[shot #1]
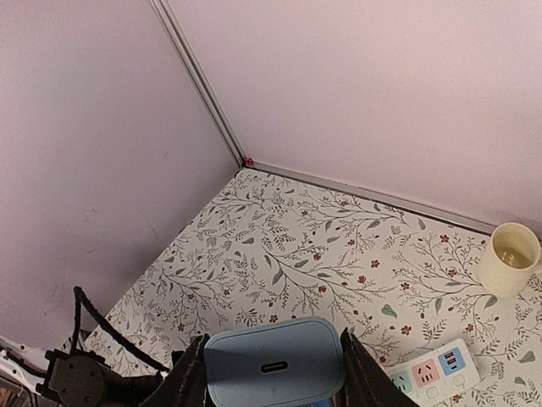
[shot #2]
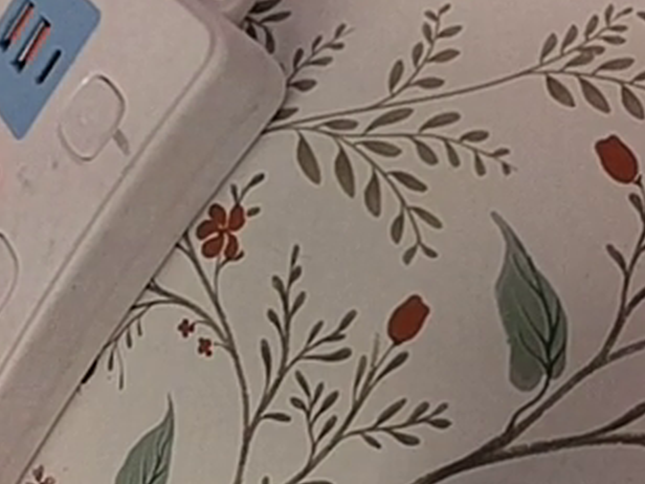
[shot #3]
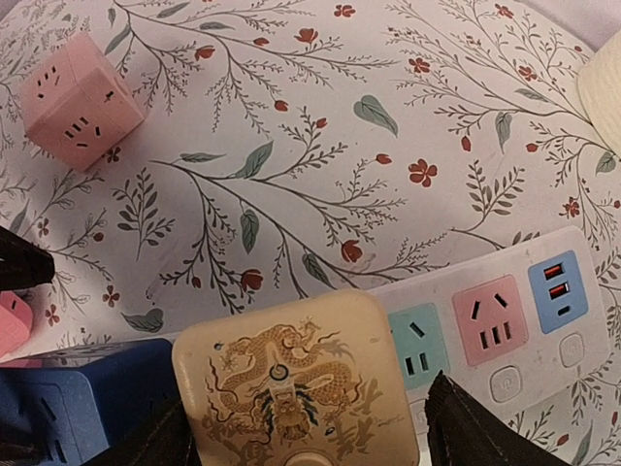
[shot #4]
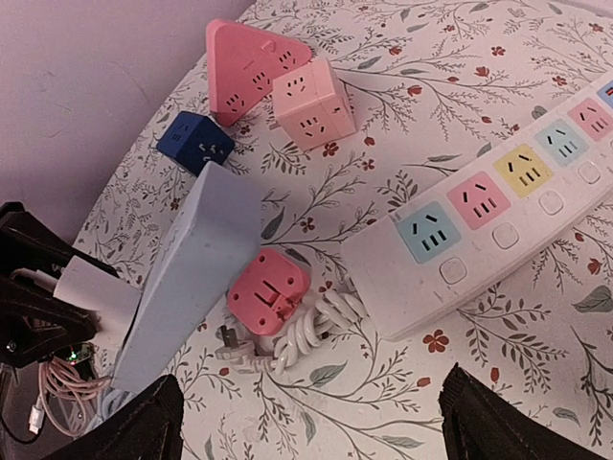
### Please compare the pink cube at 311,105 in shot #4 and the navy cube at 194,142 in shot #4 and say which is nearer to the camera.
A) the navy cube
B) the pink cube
B

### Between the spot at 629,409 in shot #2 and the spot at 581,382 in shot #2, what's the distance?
1.0 cm.

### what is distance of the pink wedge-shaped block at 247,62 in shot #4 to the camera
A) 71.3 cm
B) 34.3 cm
B

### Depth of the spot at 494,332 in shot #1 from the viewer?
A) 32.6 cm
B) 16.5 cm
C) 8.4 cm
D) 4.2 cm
A

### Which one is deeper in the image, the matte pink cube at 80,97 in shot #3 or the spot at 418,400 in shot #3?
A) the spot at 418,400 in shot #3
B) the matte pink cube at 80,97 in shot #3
B

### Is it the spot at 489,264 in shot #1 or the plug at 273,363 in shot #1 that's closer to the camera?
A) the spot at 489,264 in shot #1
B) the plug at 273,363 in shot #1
B

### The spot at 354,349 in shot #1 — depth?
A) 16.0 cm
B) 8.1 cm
B

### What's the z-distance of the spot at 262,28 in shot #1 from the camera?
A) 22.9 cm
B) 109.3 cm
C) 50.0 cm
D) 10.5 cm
C

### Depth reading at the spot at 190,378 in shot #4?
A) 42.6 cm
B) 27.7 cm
B

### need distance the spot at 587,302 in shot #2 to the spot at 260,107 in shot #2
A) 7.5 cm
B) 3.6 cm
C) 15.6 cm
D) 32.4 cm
A

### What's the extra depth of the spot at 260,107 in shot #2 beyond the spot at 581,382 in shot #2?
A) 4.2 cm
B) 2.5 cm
B

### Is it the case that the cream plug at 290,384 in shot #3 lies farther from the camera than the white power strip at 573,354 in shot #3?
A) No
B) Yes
A

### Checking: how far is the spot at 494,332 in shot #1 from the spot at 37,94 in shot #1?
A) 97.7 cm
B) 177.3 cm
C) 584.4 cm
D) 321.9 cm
A

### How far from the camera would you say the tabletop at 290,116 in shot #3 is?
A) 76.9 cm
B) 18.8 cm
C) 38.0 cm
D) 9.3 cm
B

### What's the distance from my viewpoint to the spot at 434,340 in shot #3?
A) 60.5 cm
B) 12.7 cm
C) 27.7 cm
B

